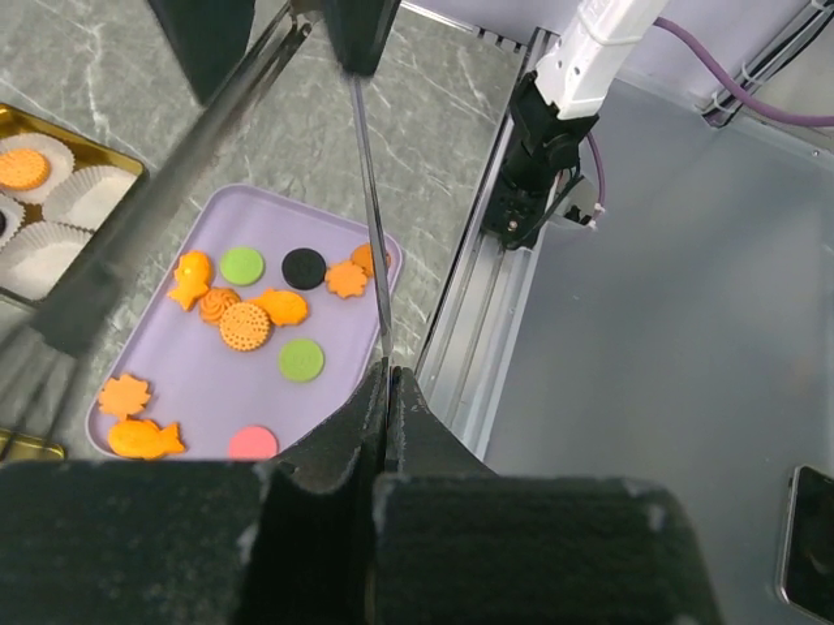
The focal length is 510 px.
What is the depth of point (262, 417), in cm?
48.2
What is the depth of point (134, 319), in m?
0.50
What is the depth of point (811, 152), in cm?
78.1
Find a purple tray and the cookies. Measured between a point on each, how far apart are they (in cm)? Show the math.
Purple tray: pixel (196, 378), depth ≈ 48.5 cm
Cookies: pixel (245, 326), depth ≈ 49.6 cm
Difference in the image plane ≈ 6.6 cm
Depth difference = 49.6 - 48.5 = 1.1 cm
Total distance = √(difference in the image plane² + depth difference²) = √(6.6² + 1.1²) = 6.7 cm
